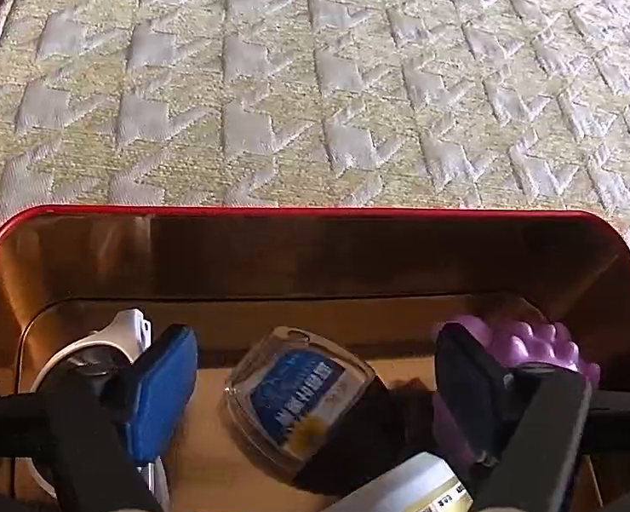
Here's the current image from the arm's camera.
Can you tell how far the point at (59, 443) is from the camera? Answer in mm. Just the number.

79

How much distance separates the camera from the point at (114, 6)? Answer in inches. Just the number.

11.2

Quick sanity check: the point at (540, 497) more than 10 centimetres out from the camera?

Nope

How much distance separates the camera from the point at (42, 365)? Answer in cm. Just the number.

18.3

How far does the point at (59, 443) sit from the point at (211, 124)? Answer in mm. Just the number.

195

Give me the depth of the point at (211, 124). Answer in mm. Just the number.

258

